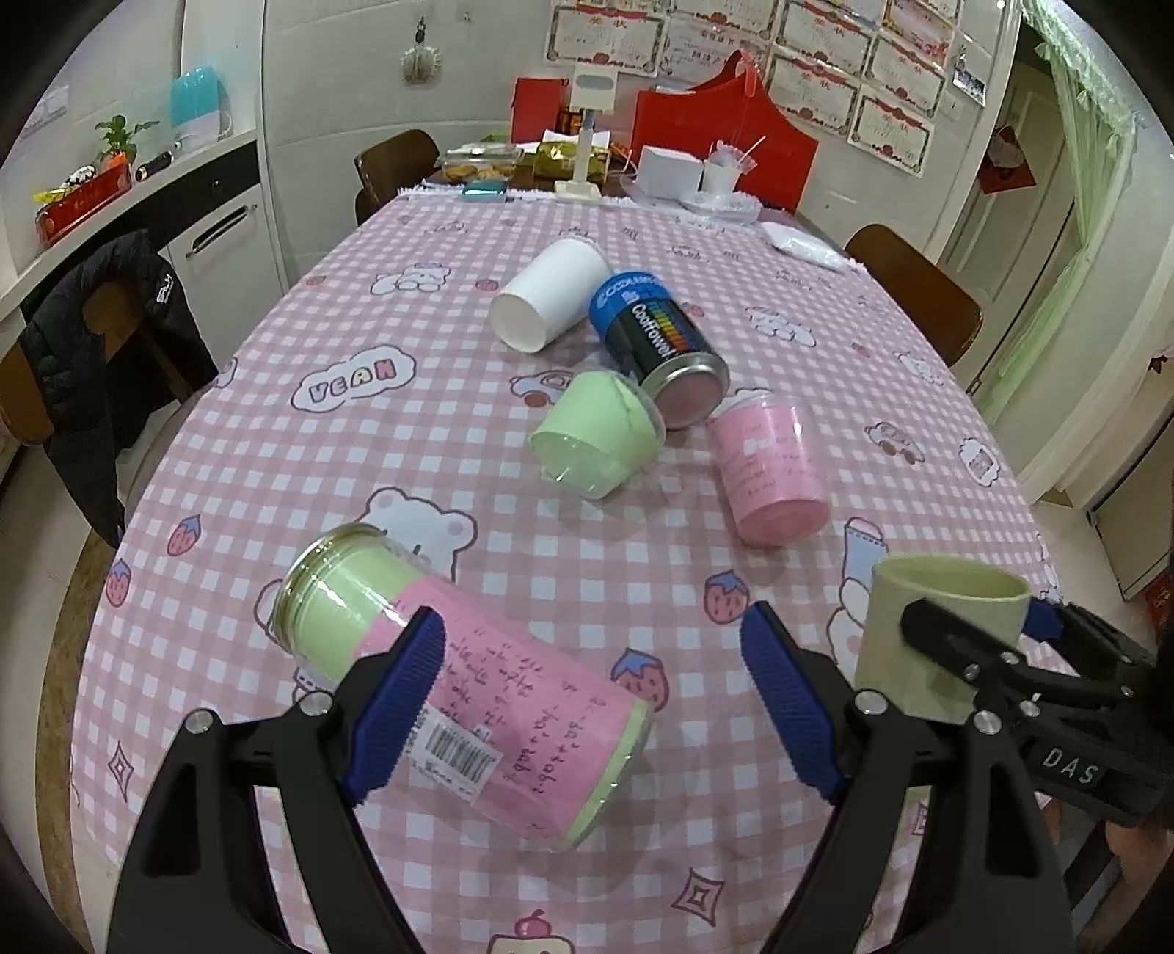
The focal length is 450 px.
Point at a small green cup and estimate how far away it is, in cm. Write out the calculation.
Position in the image: (601, 435)
Endpoints: (563, 484), (638, 387)
Span in pixels = √((638 - 563)² + (484 - 387)²) = 123 px
Physical span ≈ 6.6 cm
Depth = focal length × physical span / span in pixels = 450 × 6.6 / 123 = 24.1 cm
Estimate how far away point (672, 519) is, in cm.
25.6
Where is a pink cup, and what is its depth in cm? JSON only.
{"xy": [764, 442], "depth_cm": 23.1}
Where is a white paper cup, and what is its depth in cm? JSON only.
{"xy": [548, 296], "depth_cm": 29.8}
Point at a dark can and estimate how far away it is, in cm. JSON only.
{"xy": [654, 343], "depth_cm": 26.0}
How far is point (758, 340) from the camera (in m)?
0.40
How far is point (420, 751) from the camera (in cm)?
11.7
